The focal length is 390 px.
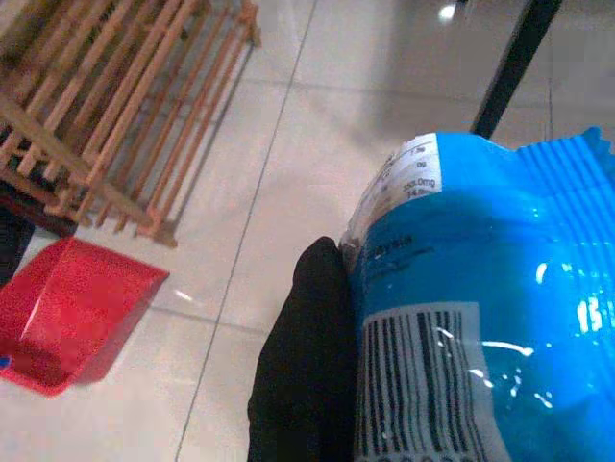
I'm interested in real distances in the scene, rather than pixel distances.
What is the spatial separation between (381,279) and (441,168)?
0.024 meters

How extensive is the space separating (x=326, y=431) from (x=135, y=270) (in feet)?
2.472

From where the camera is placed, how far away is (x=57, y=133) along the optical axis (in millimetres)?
587

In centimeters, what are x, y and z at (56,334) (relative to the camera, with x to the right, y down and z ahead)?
(-46.6, 18.9, 71.7)

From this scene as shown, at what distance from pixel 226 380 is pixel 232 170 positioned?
407 mm

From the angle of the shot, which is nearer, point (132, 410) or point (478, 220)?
point (478, 220)

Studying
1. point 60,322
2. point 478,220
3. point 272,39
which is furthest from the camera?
point 272,39

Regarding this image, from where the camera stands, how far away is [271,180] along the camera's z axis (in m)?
0.790

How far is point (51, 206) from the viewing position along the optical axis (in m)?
0.705

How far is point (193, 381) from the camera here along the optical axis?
2.178ft

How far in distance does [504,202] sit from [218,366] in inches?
26.45

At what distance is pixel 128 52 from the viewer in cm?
62.2

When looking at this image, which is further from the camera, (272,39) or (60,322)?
(272,39)

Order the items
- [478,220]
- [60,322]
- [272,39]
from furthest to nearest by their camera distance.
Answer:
[272,39], [60,322], [478,220]

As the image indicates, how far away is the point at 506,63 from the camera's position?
1.270ft

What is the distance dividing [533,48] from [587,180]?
37.5 cm

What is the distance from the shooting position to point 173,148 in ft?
2.617

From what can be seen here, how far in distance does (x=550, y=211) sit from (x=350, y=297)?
38 millimetres

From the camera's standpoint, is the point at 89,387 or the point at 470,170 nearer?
the point at 470,170

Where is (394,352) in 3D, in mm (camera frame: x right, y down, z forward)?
(13, 18, 59)

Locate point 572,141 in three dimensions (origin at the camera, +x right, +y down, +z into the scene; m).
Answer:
(0.058, -0.020, 0.084)

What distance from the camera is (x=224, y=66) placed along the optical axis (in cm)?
89.4

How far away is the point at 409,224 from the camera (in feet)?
0.221
